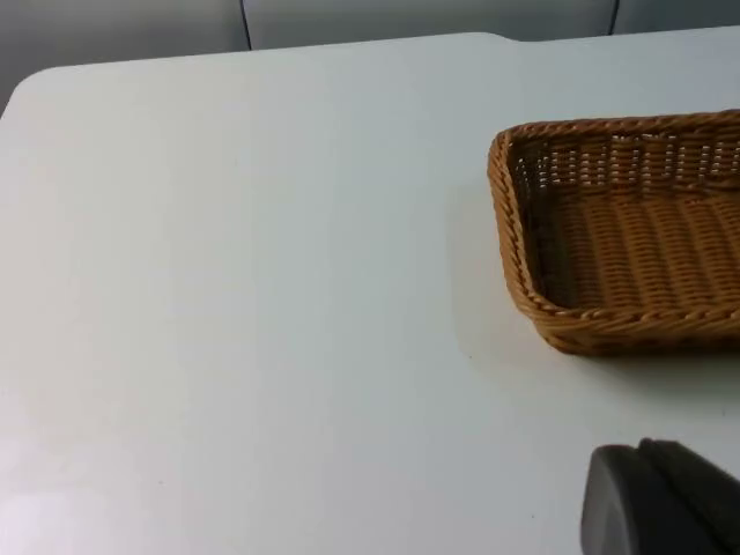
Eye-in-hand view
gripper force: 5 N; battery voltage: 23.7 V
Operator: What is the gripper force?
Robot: 5 N
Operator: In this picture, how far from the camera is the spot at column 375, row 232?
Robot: 57.0 cm
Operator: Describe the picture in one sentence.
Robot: A brown woven basket sits empty on the right side of a white surface, with a dark object at the bottom right corner and a grey background at the top.
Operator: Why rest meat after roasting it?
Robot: Resting lets the juices settle back into the meat so that it stays moist when cut.
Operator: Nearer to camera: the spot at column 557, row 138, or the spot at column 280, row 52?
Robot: The spot at column 557, row 138
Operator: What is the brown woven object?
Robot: It is a basket.
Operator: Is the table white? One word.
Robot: Yes
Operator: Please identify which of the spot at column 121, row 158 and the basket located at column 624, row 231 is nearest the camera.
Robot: The basket located at column 624, row 231
